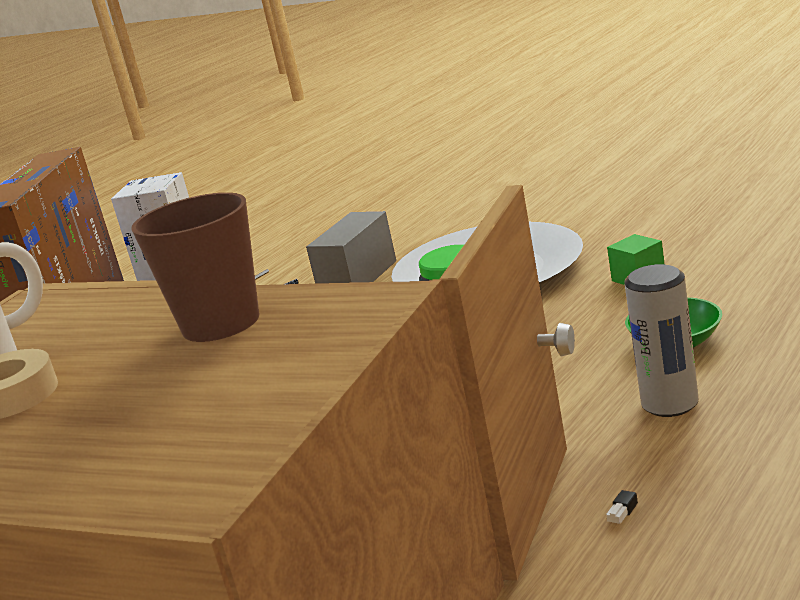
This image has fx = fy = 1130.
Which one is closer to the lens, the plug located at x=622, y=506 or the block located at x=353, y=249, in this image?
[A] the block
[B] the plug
B

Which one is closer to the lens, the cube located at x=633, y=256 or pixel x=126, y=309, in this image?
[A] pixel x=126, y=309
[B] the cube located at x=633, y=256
A

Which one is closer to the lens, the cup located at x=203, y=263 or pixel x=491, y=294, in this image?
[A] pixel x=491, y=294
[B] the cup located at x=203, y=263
B

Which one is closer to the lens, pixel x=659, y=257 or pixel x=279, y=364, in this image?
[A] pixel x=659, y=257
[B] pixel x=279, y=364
B

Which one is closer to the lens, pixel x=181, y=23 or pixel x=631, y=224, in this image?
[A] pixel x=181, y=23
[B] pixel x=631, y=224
B

